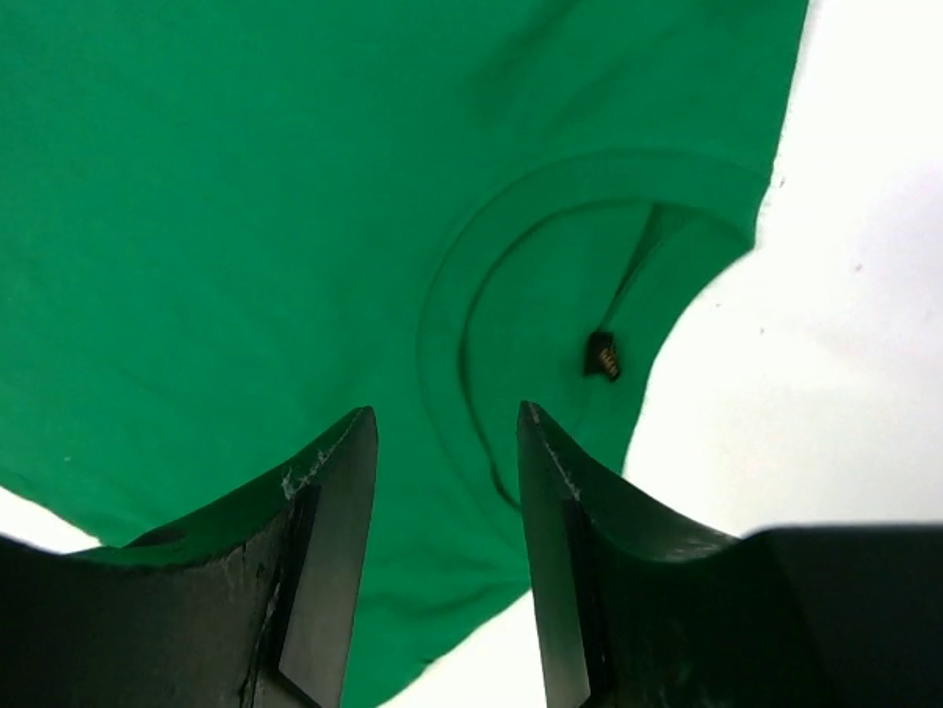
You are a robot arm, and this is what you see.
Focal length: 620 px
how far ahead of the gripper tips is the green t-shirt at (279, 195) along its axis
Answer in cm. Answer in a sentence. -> To be level with the green t-shirt at (279, 195), the gripper must still advance 13.1 cm.
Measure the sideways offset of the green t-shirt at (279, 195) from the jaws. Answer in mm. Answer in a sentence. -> The left/right displacement of the green t-shirt at (279, 195) relative to the tool tip is 73 mm left.
